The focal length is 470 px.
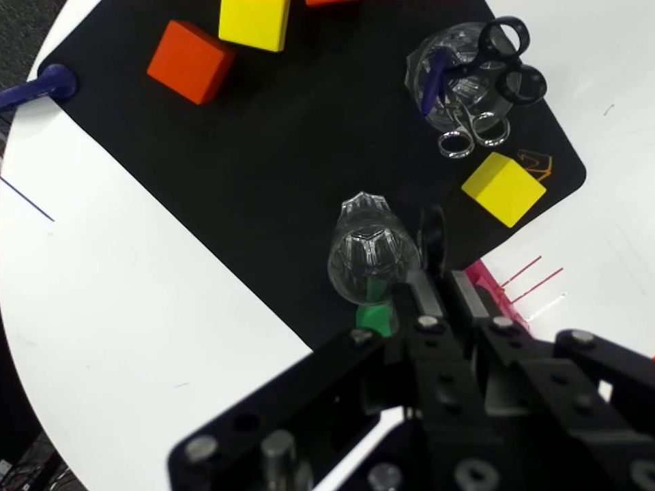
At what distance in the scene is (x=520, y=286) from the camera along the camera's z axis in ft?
1.770

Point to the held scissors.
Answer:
[434, 239]

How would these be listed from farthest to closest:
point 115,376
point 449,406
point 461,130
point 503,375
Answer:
point 115,376 > point 461,130 > point 503,375 > point 449,406

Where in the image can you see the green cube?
(374, 318)

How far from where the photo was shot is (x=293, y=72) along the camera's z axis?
1.465 ft

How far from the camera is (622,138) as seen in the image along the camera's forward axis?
1.537 feet

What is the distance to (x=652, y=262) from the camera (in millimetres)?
526

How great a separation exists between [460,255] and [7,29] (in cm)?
117.3

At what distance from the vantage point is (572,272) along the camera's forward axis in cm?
53.2

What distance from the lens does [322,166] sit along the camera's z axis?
48.3 centimetres

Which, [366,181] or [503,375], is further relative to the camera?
[366,181]

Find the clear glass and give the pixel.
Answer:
(372, 263)

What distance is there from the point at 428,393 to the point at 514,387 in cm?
2.5

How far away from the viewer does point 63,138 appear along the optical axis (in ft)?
1.560

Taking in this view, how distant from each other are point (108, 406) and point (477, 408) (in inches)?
25.18

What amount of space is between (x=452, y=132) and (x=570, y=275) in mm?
291

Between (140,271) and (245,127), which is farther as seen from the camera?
(140,271)

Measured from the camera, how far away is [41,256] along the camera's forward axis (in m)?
0.530

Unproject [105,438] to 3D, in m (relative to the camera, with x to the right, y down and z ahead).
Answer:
(-0.296, 0.259, 0.638)

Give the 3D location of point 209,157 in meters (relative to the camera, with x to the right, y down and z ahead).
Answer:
(-0.119, -0.090, 0.481)
